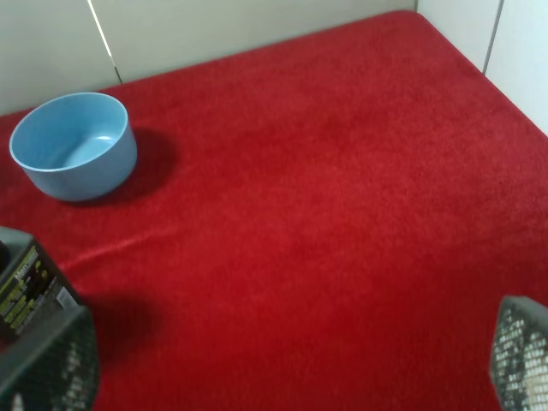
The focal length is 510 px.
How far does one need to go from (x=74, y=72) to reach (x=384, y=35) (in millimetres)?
383

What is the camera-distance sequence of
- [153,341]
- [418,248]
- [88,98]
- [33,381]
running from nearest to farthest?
[33,381] → [153,341] → [418,248] → [88,98]

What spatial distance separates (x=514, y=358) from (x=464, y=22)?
1.864 feet

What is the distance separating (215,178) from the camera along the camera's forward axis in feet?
1.697

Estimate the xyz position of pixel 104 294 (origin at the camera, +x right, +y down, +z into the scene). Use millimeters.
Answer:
(-142, 73, 440)

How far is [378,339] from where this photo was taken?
389 mm

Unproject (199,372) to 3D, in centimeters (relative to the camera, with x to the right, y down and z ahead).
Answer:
(-5.4, 12.2, 38.8)

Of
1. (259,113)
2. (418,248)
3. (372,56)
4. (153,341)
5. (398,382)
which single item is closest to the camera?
(398,382)

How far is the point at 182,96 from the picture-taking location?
0.612 meters

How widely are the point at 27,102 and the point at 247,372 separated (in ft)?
1.492

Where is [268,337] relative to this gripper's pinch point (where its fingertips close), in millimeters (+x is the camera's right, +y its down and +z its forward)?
(-8, 69, 279)

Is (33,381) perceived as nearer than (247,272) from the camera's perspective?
Yes

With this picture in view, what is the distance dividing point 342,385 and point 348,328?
4.5cm

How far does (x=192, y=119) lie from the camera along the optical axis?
1.911 feet

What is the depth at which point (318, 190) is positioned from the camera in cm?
49.3

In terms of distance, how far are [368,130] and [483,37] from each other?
172mm

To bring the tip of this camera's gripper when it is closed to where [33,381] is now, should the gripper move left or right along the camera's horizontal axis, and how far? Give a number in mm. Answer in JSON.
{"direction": "left", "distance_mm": 48}

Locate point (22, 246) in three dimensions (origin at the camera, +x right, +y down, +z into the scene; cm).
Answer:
(-16.9, 2.5, 35.2)

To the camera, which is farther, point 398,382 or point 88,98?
point 88,98

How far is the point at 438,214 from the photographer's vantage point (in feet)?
1.510

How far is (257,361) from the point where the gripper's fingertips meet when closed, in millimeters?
282

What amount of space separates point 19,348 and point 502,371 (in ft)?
0.344

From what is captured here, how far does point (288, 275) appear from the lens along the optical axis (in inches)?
17.09

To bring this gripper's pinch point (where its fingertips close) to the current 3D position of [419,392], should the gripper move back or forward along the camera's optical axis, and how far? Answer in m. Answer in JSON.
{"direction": "forward", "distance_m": 0.241}

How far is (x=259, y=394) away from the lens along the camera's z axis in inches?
14.65

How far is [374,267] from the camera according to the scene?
0.430 meters

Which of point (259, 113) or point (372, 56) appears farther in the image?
point (372, 56)
